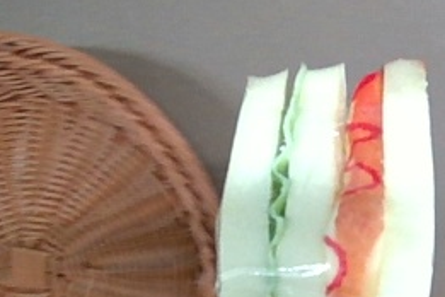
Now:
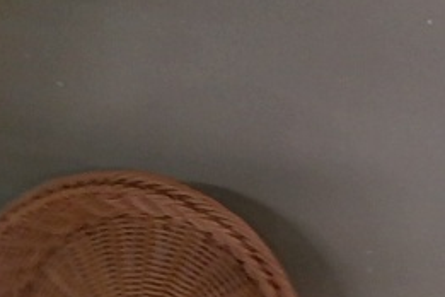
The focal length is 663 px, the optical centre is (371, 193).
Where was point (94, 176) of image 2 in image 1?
out of view
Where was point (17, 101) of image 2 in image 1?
out of view
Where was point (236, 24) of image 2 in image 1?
out of view
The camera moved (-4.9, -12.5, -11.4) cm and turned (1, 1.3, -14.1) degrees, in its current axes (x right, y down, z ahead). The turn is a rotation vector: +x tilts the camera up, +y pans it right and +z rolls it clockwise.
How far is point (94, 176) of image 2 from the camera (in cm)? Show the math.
Match in image 1: out of view, so can't triangulate
Estimated depth ~ 47.8 cm
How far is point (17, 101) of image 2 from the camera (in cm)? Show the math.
Match in image 1: out of view, so can't triangulate
Estimated depth ~ 54.0 cm
